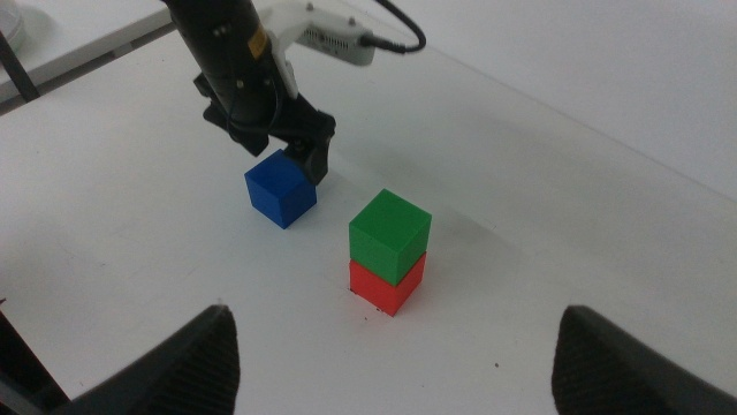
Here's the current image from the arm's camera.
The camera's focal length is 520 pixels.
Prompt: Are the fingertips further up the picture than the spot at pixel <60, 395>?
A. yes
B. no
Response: A

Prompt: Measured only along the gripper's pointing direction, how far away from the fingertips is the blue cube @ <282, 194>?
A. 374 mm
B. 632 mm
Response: A

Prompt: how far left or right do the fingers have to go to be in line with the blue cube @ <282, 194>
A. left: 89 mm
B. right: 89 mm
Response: A

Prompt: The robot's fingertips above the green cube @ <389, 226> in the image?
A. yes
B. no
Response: B

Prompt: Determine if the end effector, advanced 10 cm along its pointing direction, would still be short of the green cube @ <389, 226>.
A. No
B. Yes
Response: B

